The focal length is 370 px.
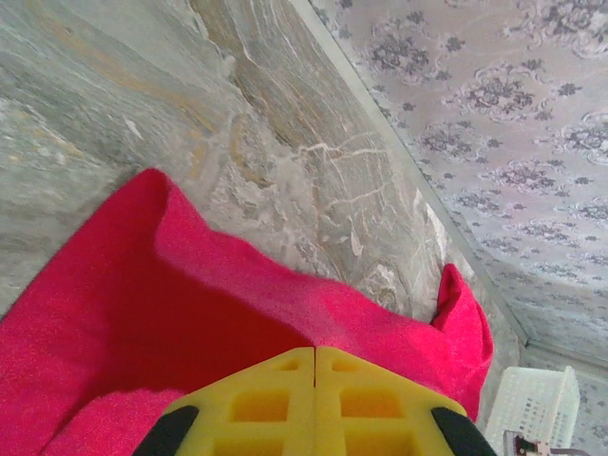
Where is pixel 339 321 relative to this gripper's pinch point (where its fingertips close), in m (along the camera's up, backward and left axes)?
(-0.045, -0.226, -0.025)

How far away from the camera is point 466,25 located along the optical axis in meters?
0.253

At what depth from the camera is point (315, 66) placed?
284 millimetres

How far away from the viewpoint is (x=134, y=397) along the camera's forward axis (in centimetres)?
20.8

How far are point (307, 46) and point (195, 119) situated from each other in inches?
4.34

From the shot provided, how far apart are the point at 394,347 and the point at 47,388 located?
28.9 cm

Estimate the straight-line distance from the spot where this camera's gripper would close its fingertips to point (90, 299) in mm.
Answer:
152

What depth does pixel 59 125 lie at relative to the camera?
0.576 ft

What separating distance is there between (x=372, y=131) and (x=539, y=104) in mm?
133

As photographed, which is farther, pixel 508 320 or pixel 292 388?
pixel 508 320

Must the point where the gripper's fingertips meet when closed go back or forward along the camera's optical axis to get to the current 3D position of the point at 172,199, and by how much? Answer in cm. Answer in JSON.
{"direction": "forward", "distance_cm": 11.9}

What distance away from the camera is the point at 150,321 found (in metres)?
0.211

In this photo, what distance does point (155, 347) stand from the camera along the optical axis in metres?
0.213

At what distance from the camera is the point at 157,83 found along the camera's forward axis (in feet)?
0.671

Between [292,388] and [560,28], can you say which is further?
[560,28]

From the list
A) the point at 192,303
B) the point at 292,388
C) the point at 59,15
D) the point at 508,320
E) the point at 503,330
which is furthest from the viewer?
the point at 508,320

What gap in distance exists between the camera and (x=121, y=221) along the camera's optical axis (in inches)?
7.81

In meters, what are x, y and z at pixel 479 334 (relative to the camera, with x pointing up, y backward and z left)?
(-0.152, -0.528, -0.243)

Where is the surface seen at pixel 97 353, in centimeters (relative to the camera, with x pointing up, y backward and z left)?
(-6.7, -19.7, 11.3)

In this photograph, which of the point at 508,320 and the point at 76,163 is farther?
the point at 508,320

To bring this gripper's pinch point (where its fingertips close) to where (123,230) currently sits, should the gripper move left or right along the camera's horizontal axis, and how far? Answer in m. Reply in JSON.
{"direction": "left", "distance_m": 0.101}

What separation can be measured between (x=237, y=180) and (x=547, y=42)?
221 mm

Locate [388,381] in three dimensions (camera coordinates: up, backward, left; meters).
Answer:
(-0.030, -0.072, -0.015)

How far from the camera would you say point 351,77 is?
1.057 ft

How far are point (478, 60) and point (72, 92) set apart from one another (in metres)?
0.265

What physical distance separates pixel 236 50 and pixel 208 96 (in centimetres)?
3.7

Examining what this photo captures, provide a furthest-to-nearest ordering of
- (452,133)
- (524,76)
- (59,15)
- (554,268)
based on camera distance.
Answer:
(554,268), (452,133), (524,76), (59,15)
